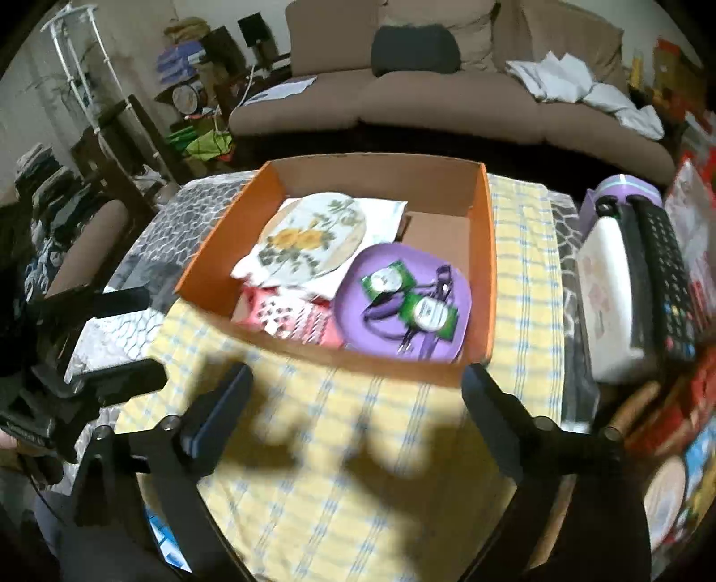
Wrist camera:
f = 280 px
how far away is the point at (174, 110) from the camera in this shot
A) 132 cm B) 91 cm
A
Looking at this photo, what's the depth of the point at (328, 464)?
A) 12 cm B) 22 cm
B
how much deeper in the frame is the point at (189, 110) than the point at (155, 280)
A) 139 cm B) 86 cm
B
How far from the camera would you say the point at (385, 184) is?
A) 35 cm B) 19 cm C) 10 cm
A
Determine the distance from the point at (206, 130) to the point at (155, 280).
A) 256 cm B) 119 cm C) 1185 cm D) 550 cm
B
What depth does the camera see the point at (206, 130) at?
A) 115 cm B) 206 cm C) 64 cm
A
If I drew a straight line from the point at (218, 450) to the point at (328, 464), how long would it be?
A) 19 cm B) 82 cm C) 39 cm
A
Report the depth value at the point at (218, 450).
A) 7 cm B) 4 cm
A
